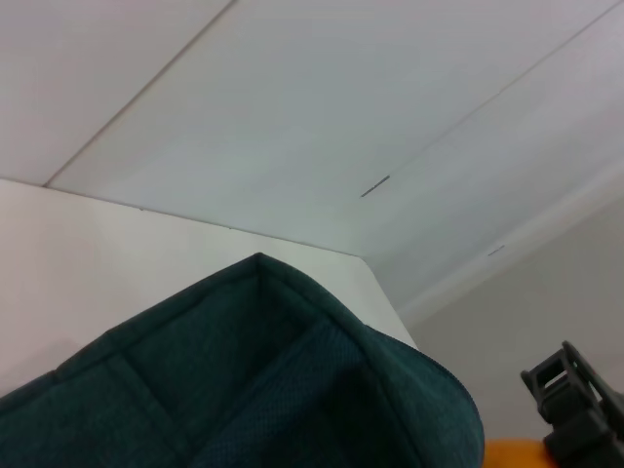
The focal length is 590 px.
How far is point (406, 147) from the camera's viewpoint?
0.649 metres

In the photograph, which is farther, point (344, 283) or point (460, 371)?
point (460, 371)

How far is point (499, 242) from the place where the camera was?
4.132 ft

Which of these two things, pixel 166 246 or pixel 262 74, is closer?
pixel 262 74

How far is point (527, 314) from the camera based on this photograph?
1.529 m

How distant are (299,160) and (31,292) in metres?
0.278

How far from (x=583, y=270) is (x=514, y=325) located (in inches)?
8.50

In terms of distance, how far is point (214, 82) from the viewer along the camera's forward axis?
41.4 cm

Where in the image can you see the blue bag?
[245,390]

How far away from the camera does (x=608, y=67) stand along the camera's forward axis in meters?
0.714

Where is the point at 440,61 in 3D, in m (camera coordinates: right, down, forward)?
(0.118, -0.154, 0.525)

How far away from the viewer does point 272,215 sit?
65.0 cm

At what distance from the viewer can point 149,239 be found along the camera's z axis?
19.79 inches

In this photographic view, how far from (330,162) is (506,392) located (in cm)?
115.2

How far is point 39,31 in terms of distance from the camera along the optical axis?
0.318 metres

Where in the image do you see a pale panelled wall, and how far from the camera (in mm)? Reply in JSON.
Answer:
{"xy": [322, 107], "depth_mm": 503}

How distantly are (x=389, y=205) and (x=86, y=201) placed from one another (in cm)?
42.3

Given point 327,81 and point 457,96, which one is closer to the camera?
point 327,81

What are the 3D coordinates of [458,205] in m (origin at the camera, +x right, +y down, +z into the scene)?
(0.234, -0.049, 0.912)
